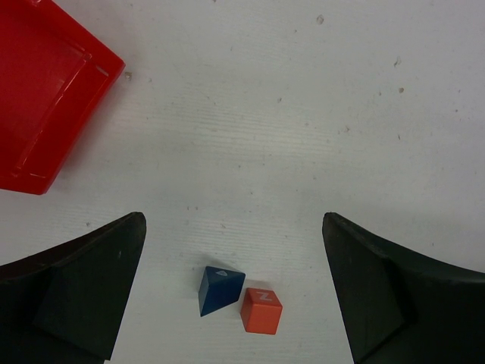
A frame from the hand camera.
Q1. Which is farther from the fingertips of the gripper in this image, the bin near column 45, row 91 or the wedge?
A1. bin

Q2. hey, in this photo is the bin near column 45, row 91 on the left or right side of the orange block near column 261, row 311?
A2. left

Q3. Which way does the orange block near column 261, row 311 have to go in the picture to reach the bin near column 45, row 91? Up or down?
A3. up

